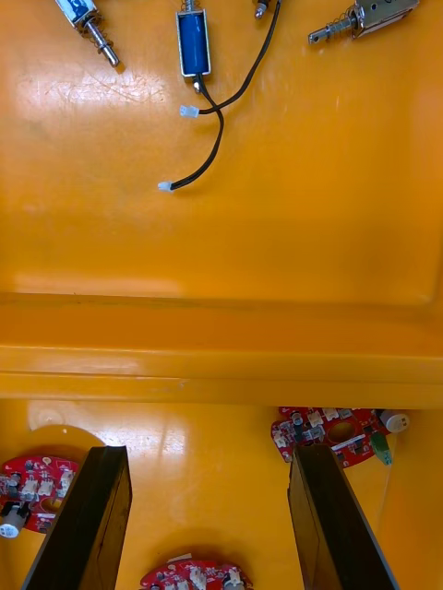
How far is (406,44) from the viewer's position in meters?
0.194

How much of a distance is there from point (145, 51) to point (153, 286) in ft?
0.437

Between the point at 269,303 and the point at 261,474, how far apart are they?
5.37 inches

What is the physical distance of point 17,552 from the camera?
295mm

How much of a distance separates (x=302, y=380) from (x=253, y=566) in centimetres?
22.3

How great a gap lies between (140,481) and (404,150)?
28.9 centimetres

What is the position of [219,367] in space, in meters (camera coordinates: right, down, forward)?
(0.003, 0.040, 0.177)

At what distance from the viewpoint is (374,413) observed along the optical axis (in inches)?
9.68

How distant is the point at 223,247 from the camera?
225mm

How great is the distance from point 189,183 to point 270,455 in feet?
0.662

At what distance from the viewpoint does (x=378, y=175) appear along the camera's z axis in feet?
0.699

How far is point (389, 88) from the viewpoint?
0.200 metres

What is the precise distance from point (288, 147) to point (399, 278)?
0.109 m

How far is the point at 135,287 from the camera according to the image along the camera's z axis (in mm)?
232

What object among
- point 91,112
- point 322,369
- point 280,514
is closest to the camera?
point 322,369

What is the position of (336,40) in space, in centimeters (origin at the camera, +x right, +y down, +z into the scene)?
(6.7, -13.3, 19.4)

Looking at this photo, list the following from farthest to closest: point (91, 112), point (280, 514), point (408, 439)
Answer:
1. point (280, 514)
2. point (408, 439)
3. point (91, 112)

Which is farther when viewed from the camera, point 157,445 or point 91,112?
point 157,445

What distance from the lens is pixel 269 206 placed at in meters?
0.218

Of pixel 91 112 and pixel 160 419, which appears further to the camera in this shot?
pixel 160 419

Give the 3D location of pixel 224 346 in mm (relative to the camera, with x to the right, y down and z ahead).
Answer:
(6, 30, 179)

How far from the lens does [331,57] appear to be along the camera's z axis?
0.643 feet

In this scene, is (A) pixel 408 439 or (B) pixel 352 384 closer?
(B) pixel 352 384
